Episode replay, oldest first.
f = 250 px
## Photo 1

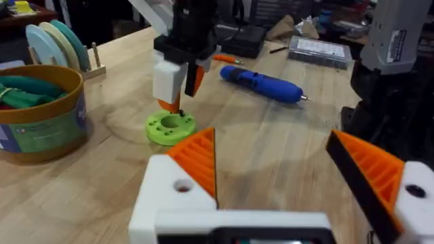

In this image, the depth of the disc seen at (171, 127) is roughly 45.4 centimetres.
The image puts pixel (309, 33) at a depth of 110.0 centimetres.
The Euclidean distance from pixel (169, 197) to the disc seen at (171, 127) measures 33.6 centimetres.
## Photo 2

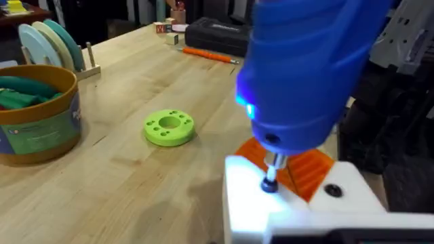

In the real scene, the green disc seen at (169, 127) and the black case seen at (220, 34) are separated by 44.0 centimetres, point to point.
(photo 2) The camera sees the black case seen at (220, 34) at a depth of 76.5 centimetres.
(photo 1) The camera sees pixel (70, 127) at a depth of 35.4 centimetres.
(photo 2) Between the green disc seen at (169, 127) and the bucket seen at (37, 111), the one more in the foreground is the bucket.
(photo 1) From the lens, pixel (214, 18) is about 33.3 centimetres away.
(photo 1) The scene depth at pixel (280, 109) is 54.3 centimetres.
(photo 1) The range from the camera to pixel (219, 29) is 80.0 centimetres.
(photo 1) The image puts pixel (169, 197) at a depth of 12.4 centimetres.
